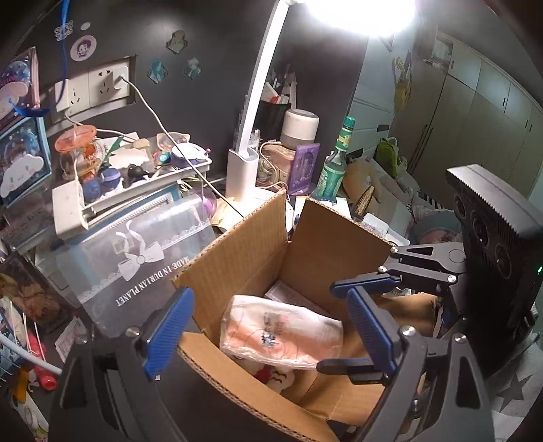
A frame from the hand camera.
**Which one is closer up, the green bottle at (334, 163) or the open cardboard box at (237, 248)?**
The open cardboard box.

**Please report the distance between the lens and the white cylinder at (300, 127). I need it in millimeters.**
~463 millimeters.

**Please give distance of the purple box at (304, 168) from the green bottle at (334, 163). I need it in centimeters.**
~11.6 centimeters.

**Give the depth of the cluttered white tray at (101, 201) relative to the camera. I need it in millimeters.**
~194 millimeters.

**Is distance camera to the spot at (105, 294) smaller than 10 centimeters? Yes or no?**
No.

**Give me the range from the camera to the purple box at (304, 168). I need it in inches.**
~20.5 inches.

